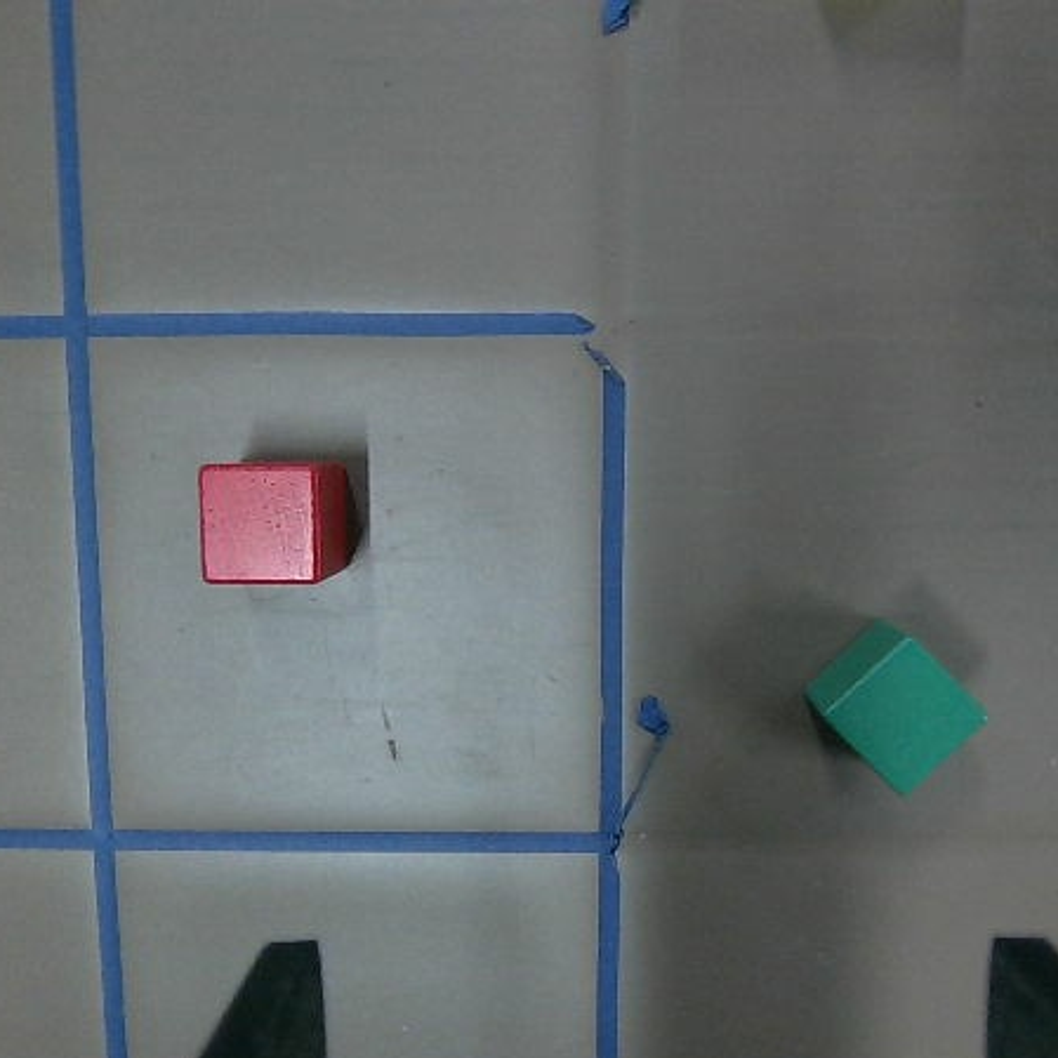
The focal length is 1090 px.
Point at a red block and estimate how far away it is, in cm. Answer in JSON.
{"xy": [276, 519], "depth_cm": 44.4}
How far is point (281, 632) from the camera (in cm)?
50.0
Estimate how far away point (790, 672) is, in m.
0.50
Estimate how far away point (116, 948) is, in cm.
52.0
